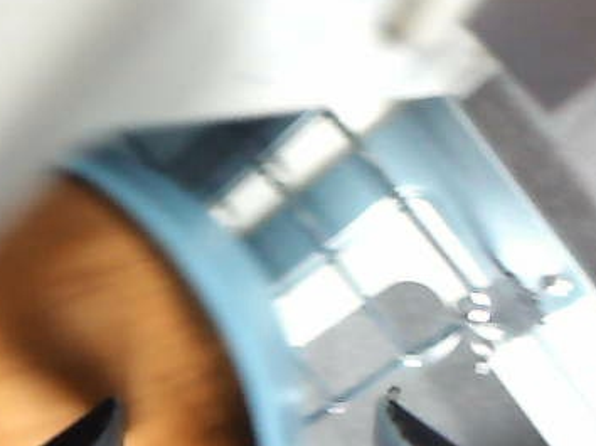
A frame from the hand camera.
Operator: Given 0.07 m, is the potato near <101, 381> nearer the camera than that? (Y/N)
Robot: N
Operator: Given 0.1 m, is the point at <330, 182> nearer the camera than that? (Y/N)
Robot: N
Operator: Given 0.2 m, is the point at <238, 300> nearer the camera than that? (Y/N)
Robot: Y
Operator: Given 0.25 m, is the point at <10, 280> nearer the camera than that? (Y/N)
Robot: Y
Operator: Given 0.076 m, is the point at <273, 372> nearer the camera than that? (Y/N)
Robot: N
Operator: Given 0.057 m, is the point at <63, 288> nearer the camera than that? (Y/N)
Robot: N
